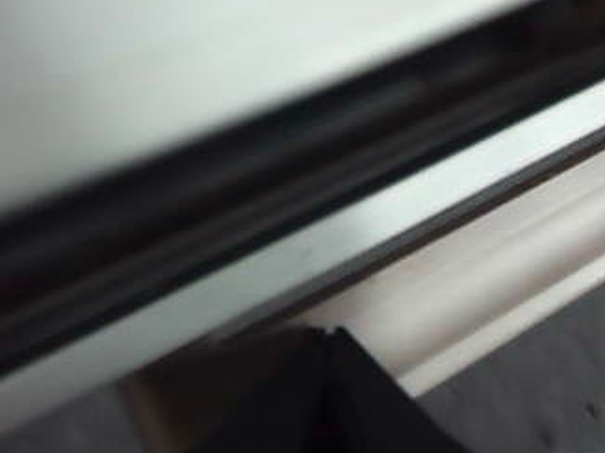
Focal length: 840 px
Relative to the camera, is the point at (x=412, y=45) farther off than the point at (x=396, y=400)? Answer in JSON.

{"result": true}

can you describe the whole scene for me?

a big pale surface fills the upper left, with a dark gap below it and then a light strip running diagonally across the view. under that there's a cream, ridged edge and a dark grey surface in the lower right corner. a black gripper tip pokes in from the bottom, and everything's a bit blurry.

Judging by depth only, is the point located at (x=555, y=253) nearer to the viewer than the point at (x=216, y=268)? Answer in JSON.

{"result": false}

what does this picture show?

it's a blurry close-up of pale, smooth panels or strips running diagonally, with a dark gap between them and a black pointed gripper tip at the bottom.

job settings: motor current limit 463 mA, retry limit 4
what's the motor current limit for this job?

463 mA

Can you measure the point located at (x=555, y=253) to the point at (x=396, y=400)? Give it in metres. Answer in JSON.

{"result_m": 0.077}

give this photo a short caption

a black gripper tip beside pale diagonal strips and a dark gap.

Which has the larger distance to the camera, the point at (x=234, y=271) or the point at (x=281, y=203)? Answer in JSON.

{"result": "point at (x=281, y=203)"}

